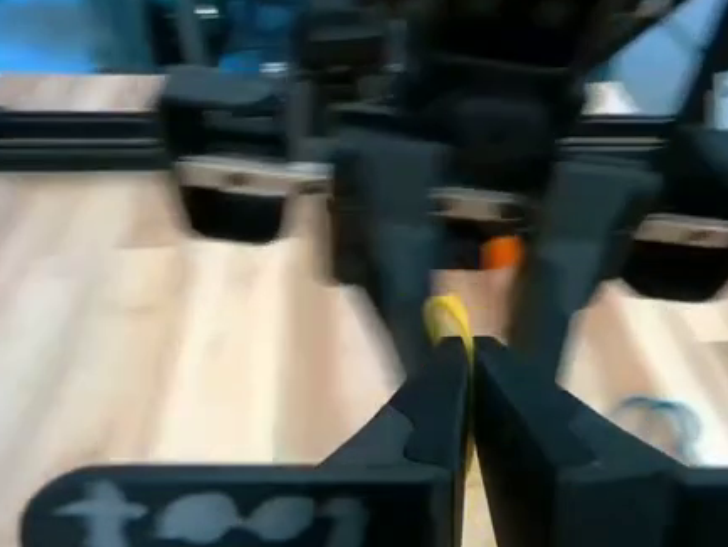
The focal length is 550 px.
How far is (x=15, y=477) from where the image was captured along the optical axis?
330 millimetres

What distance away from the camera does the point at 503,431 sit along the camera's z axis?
78 millimetres

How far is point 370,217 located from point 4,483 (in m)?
0.305

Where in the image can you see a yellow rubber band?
[443, 312]

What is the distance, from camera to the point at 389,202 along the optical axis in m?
0.138

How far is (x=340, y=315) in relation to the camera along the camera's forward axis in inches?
16.16

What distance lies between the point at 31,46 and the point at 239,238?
3.067m

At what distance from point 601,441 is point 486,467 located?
0.029 m

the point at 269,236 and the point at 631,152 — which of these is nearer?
the point at 269,236

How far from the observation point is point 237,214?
189mm

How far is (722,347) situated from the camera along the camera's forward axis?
38.5 cm

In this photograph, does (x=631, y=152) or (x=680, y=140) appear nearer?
(x=680, y=140)

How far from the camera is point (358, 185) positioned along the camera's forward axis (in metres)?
0.142

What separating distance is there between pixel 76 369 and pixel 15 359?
0.138 feet

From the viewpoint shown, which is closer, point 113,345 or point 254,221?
point 254,221

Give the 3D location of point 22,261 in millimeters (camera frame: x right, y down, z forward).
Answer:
(-263, -9, 452)

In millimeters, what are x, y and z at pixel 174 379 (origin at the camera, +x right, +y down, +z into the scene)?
(-123, 69, 373)

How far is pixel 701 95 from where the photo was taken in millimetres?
495
